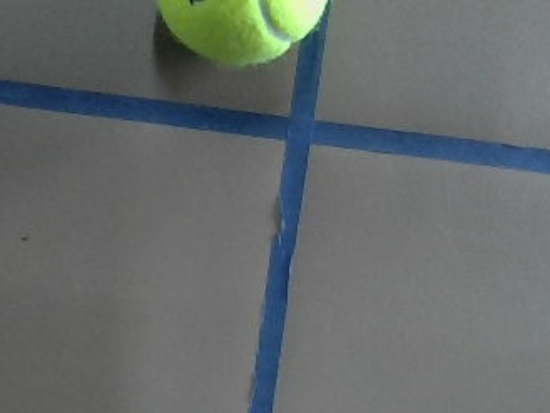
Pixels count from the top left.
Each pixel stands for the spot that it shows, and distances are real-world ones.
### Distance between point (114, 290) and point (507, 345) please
6.7 in

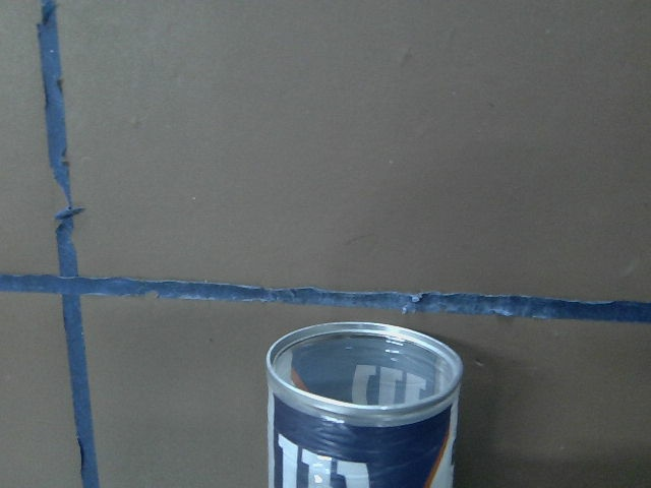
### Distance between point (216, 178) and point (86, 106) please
2.8 in

